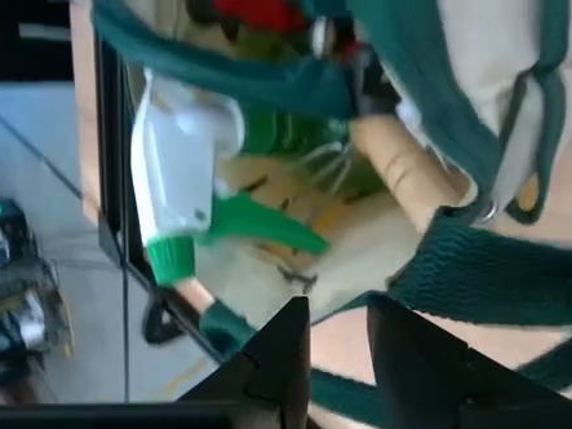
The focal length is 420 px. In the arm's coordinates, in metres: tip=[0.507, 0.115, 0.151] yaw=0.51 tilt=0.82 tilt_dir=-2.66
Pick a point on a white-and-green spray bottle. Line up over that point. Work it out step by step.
White-and-green spray bottle: at (182, 154)
Spot straight below the gripper: (537, 209)
Error right in the picture ≈ -0.068 m
Error up in the picture ≈ 0.034 m
Picture right, in the arm's axes = (cos(yaw), sin(yaw)) = (cos(0.51), sin(0.51)) = (0.873, 0.488)
Picture up, in the arm's axes = (-sin(yaw), cos(yaw)) = (-0.488, 0.873)
Move = error right × picture right + error up × picture up = -0.068 × (0.873, 0.488) + 0.034 × (-0.488, 0.873) = (-0.076, -0.004) m
Goal = tip + move = (0.507, 0.115) + (-0.076, -0.004) = (0.431, 0.111) m
Length of the move = √((-0.076)² + (-0.004)²) = 0.076 m
Lined up already (within 0.02 m)? 0.076 ≥ 0.02, so no
